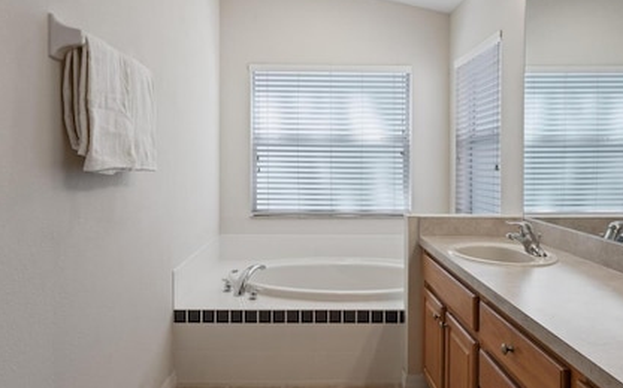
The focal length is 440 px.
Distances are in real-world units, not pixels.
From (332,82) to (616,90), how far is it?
2.16 meters

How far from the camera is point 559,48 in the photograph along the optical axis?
76.8 inches

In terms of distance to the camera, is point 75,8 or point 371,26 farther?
point 371,26

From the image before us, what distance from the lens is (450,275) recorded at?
1.84 metres

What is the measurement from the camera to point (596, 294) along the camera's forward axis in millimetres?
1304

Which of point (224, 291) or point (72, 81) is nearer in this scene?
point (72, 81)

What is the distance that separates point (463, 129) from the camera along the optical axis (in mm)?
3203

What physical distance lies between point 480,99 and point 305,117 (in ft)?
4.42

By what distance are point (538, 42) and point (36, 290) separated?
7.47 feet

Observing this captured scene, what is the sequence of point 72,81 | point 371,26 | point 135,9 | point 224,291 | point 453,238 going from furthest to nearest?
1. point 371,26
2. point 224,291
3. point 453,238
4. point 135,9
5. point 72,81

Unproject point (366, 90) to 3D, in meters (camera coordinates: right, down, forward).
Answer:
(0.45, -0.85, 3.48)

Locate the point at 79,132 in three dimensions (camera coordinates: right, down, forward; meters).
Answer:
(-0.69, -0.19, 1.32)

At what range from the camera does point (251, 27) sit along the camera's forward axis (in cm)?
340

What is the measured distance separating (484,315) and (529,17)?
157cm

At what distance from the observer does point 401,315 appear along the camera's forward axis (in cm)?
244

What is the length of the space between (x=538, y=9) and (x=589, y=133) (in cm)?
70

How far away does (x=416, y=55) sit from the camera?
3.45m

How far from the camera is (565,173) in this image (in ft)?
6.56

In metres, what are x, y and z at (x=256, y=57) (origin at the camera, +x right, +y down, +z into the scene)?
(-0.43, -1.09, 3.42)

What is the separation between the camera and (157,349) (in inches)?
88.3

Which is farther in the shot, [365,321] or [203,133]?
[203,133]

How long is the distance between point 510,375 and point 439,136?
245cm

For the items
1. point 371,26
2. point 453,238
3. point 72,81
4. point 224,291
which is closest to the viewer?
point 72,81
